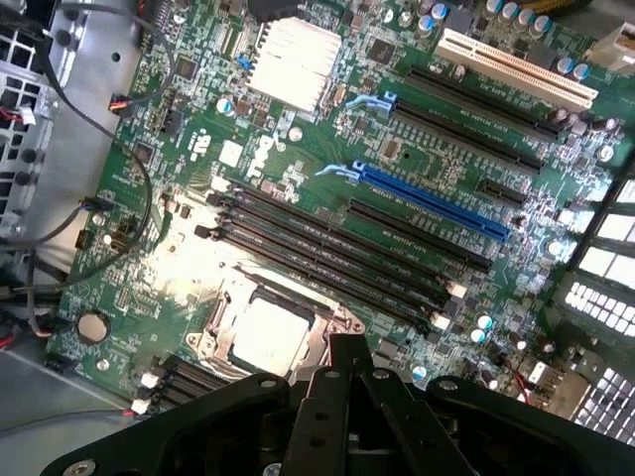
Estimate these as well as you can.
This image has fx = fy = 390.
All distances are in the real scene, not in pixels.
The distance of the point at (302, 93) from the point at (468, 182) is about 4.3 in.
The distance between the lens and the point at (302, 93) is 8.7 in.
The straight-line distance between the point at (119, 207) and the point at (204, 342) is 4.1 in.
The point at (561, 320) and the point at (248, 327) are 7.4 in apart.
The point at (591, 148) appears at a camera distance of 8.5 in.
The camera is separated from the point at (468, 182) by 8.9 in.
